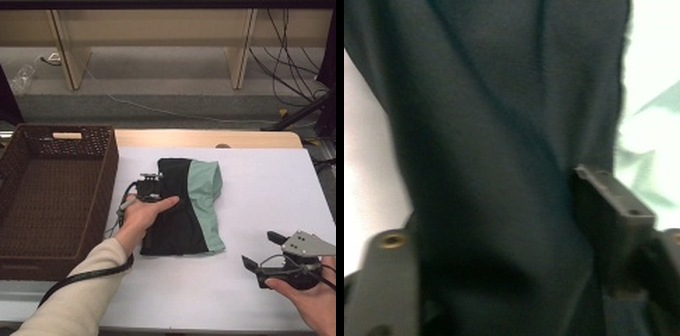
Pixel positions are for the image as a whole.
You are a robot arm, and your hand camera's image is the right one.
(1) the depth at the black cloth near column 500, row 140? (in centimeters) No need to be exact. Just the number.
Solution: 7
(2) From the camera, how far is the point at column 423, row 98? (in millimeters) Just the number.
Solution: 67
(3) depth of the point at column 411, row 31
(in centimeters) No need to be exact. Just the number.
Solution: 7
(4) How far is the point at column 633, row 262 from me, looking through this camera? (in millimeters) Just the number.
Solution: 74
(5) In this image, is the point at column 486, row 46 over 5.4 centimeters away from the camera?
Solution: Yes
